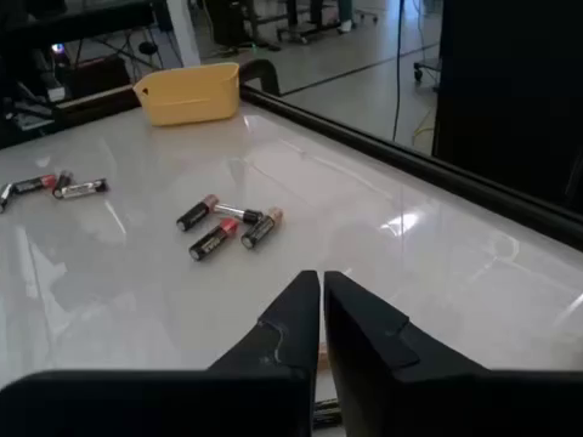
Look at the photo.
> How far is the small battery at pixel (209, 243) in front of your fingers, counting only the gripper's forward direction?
21.2 centimeters.
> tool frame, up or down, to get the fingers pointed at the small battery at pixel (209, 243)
Down.
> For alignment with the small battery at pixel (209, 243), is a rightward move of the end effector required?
No.
